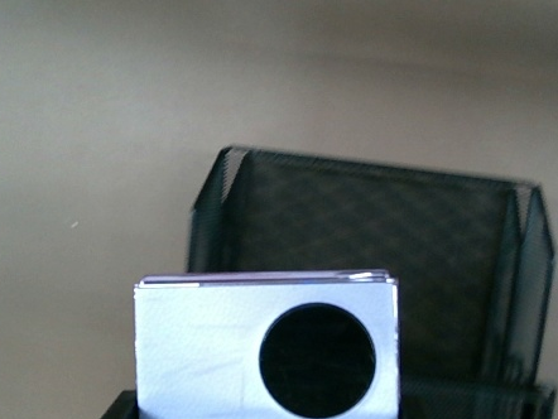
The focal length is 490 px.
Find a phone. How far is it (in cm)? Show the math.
Pixel: (267, 384)
Edge pixels: (139, 407), (398, 401)
Apparent size = √((398 - 139)² + (407 - 401)²) = 259 px
Real size ≈ 7.3 cm
Distance from the camera = focal length × real size / apparent size = 490 × 7.3 / 259 = 13.8 cm
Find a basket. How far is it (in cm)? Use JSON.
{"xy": [368, 226], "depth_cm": 44.7}
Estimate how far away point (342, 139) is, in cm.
44.3
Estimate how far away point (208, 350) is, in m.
0.137
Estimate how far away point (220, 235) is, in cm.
39.4
